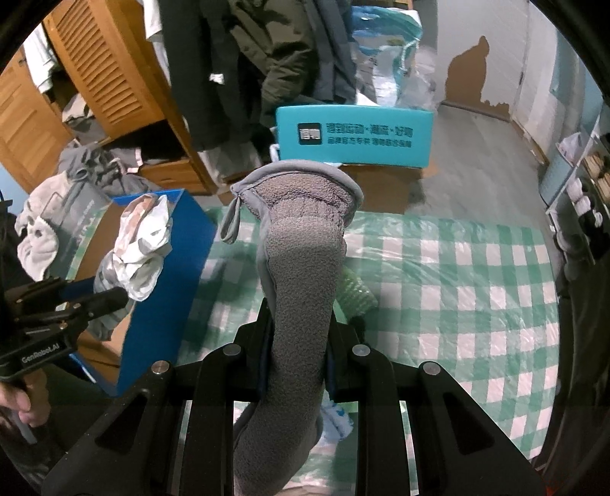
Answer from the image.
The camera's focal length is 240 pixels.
> Using depth, how far is the green checked cover near <457, 286> from pixel <386, 211>, in millimeters? Number only.
415
> how far apart pixel <211, 155> and the grey fleece slipper near <300, 275>
In millimeters, please. Number only.
780
> How far away does the grey fleece slipper near <300, 275> sit from the point where this was shot, in millimeters? Number only.
86
> What's the camera's distance to the green checked cover near <457, 286>, in millimeters? Number only.
278
> Please tell me whether pixel <293, 400> or pixel <211, 155> is farther from the camera.
pixel <211, 155>
> Is it the case that pixel <197, 339> is closer to the camera than pixel <386, 211>?
Yes
